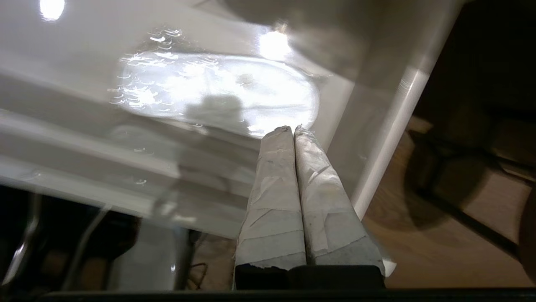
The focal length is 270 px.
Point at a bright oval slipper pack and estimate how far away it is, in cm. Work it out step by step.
Pixel: (218, 95)
Endpoints: (119, 61), (317, 109)
Size in the image = √((317 − 119)² + (109 − 61)²) = 204 px
Physical size ≈ 27.7 cm
Depth = focal length × physical size ÷ size in the image = 270 × 27.7 ÷ 204 = 36.7 cm
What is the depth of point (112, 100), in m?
0.397
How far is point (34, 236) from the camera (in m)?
0.589
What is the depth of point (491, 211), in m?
0.994
